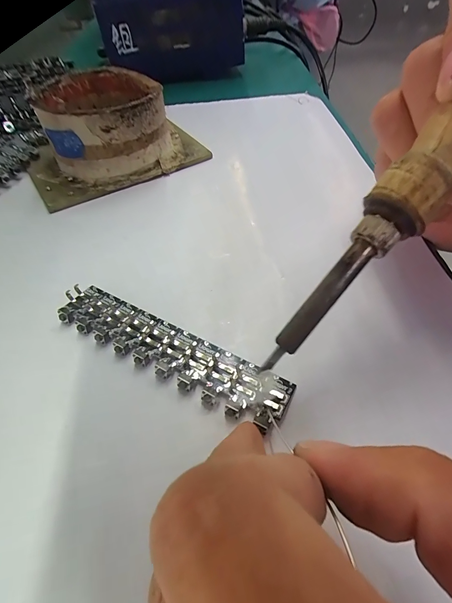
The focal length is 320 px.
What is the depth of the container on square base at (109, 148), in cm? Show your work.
Edges: (46, 208), (212, 153)
Real size: about 12.3 cm
Apparent size = sqrt((212 - 46)^2 + (208 - 153)^2) = 175 px
Depth = focal length * real size / apparent size = 320 * 12.3 / 175 = 22.5 cm
